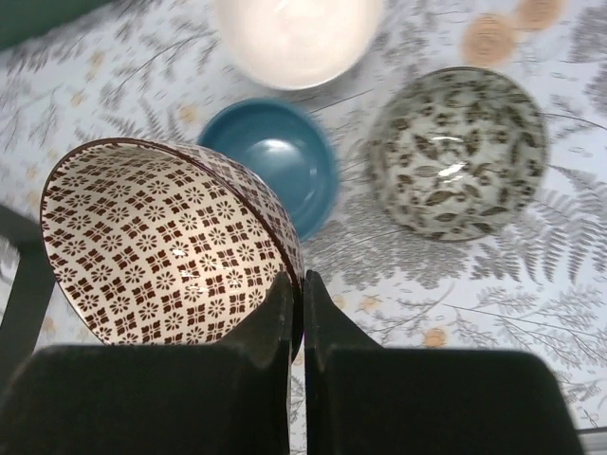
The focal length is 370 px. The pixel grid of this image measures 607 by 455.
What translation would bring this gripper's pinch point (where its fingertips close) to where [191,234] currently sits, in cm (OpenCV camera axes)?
(-5.0, -1.8, 2.2)

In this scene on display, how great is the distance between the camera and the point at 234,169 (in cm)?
12.6

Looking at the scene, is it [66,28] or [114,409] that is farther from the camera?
[66,28]

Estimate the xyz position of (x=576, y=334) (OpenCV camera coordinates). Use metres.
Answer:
(0.234, 0.088, 0.317)

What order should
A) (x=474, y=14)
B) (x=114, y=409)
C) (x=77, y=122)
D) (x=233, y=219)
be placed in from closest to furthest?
(x=114, y=409)
(x=233, y=219)
(x=474, y=14)
(x=77, y=122)

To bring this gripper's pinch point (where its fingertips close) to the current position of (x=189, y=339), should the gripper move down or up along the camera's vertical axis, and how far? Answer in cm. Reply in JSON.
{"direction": "down", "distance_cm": 3.0}

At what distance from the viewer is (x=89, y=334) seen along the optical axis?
0.384m

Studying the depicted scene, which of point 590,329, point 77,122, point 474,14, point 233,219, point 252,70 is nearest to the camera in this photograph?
point 233,219

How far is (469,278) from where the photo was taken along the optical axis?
32.0cm

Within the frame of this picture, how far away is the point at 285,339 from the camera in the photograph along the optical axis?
81mm

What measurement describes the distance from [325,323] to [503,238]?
27.4 cm

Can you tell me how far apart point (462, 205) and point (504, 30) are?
0.450 feet

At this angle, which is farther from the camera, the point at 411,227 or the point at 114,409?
the point at 411,227

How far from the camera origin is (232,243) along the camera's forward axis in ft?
0.553

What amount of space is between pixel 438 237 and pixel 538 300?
5.23 inches

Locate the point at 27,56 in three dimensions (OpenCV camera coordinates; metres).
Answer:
(-0.254, -0.161, 0.339)

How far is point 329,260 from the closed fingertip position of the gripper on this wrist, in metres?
0.187

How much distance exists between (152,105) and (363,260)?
0.234m

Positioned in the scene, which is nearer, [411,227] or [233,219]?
[233,219]

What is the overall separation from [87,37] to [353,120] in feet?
0.813

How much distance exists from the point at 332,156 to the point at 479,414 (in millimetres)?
253

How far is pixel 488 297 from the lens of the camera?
1.055 feet

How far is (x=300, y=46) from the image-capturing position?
30.5 centimetres

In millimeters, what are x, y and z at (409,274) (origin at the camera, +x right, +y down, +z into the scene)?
(93, 38, 327)

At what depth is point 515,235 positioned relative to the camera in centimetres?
30.9

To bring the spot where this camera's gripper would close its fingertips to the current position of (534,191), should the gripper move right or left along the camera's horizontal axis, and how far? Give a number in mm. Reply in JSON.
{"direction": "right", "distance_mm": 155}

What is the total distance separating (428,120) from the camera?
11.29 inches
